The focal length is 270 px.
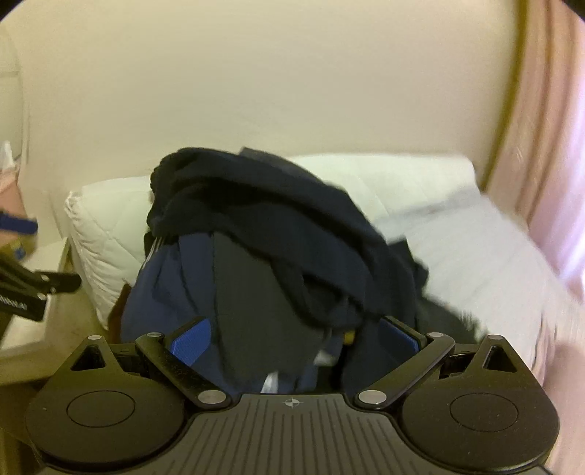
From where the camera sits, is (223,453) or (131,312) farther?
(131,312)

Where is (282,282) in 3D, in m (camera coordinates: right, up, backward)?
(-0.007, -0.034, -0.372)

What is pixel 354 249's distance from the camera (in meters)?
0.45

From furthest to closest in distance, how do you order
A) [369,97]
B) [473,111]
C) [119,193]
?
[473,111] > [369,97] > [119,193]

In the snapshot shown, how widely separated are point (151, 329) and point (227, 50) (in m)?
0.60

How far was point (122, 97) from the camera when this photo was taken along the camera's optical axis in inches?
17.56

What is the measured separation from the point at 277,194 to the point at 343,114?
0.55 metres

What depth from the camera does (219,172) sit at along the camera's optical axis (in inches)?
13.69

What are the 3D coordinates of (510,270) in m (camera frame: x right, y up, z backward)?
(0.657, -0.038, -0.612)

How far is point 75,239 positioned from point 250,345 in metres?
0.47

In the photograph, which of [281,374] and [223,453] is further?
[281,374]

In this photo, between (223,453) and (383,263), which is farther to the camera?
(383,263)

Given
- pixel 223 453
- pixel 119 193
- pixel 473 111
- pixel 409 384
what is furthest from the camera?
pixel 473 111

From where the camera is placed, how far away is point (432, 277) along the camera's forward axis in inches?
21.83

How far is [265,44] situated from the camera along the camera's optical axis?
515 millimetres

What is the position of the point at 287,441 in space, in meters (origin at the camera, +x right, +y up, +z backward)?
(0.000, -0.036, -0.045)

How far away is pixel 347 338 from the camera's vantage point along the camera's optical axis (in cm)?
44.3

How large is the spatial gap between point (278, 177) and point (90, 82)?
1.635ft

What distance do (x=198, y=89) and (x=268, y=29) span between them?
0.23m

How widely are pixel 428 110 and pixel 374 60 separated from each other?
37.2cm

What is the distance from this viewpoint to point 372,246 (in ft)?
1.57

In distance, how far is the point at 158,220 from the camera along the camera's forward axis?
405mm

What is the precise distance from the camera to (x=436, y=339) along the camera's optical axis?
3.31 inches
